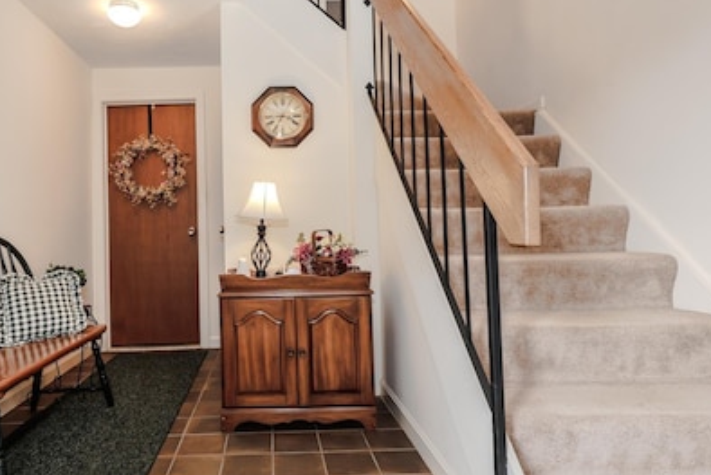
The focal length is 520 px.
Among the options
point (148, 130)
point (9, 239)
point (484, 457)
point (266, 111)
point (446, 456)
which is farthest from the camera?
point (148, 130)

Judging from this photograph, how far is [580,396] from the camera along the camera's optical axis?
171cm

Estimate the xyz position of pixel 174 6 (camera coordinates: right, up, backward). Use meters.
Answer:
(-1.16, 1.48, -3.11)

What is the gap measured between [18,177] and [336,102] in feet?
6.77

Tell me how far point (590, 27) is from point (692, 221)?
1.09 meters

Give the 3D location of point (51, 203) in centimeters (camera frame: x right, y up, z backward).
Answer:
(-211, 24, -330)

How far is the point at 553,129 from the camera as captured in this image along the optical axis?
3.04m

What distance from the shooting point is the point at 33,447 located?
2.18m

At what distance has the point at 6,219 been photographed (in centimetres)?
272

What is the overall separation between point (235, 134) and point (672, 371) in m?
2.54

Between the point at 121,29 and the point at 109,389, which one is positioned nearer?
the point at 109,389

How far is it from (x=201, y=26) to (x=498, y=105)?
2134mm

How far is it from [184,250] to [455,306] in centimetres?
307

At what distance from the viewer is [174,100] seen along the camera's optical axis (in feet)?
13.7

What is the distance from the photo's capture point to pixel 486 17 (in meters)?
3.81

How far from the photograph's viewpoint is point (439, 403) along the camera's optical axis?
203 cm

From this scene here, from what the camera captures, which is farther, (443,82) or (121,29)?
(121,29)

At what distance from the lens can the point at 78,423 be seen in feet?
8.10

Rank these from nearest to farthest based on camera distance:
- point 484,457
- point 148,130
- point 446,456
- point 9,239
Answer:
point 484,457
point 446,456
point 9,239
point 148,130

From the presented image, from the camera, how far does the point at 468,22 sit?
413 cm

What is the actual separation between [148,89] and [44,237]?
1.63 m

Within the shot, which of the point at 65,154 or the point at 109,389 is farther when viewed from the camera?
the point at 65,154

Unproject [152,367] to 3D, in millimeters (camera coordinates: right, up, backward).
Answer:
(-1466, -931, -3584)
